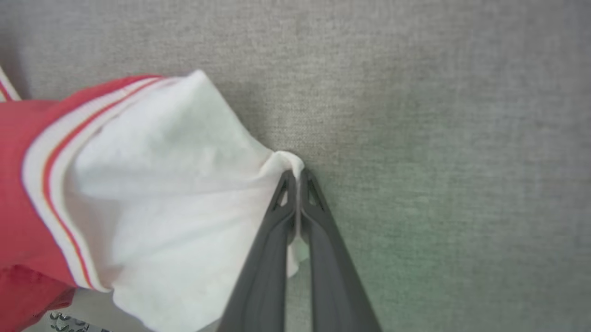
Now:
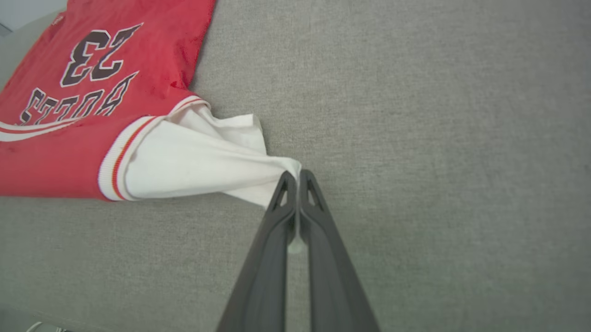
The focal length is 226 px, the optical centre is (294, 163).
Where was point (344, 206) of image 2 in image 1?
[420, 276]
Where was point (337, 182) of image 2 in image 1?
[415, 241]
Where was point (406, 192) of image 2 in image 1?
[522, 266]
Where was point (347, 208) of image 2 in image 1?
[425, 278]
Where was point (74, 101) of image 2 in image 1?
out of view
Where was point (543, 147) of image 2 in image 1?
out of view
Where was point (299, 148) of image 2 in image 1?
[352, 178]
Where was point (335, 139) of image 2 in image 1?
[422, 166]
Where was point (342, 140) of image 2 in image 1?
[434, 171]
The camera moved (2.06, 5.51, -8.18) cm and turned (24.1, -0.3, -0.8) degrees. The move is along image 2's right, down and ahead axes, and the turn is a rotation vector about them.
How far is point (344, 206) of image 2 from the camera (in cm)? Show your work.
In image 1: (420, 276)
Lens distortion: small
With the camera's turn undone = (420, 276) rotated by (-24.1, 0.3, 0.8) degrees = (471, 443)
Parallax in y = 443 - 206 = 237 px
Pixels from centre = 443 - 163 = 280 px
Depth = (focal length * move down - pixels from centre * move ahead) / parallax = (226 * 5.51 - 280 * (-8.18)) / 237 = (1245.26 - (-2290.4)) / 237 = 3535.66 / 237 = 14.9 cm
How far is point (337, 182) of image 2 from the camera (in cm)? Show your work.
In image 1: (415, 241)
Lens distortion: small
With the camera's turn undone = (415, 241) rotated by (-24.1, 0.3, 0.8) degrees = (451, 378)
Parallax in y = 378 - 182 = 196 px
Pixels from centre = 378 - 163 = 215 px
Depth = (focal length * move down - pixels from centre * move ahead) / parallax = (226 * 5.51 - 215 * (-8.18)) / 196 = (1245.26 - (-1758.7)) / 196 = 3003.96 / 196 = 15.3 cm
